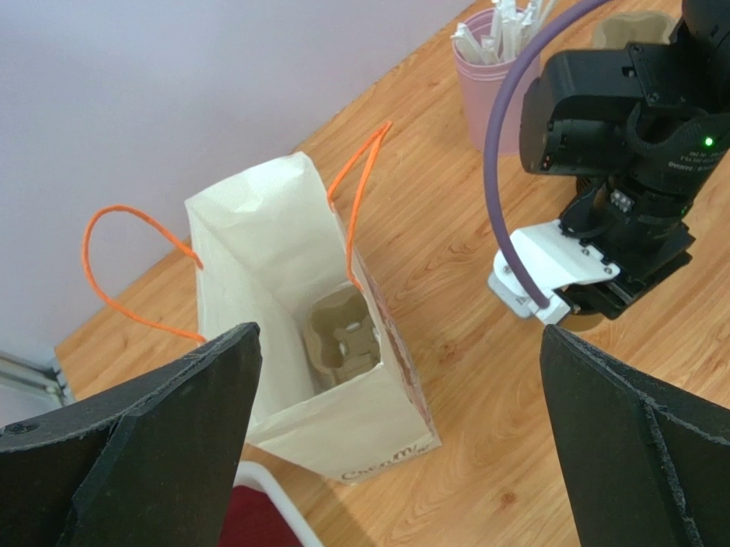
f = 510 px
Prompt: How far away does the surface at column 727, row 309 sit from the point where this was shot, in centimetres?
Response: It's 51.5 centimetres away.

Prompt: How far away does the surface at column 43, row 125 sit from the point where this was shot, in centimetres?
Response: It's 59.6 centimetres away.

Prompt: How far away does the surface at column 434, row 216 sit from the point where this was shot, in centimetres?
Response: It's 68.5 centimetres away.

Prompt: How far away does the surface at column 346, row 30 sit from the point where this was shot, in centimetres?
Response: It's 75.4 centimetres away.

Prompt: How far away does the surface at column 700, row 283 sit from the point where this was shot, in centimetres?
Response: It's 53.5 centimetres away.

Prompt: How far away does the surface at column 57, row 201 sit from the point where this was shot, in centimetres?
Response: It's 65.6 centimetres away.

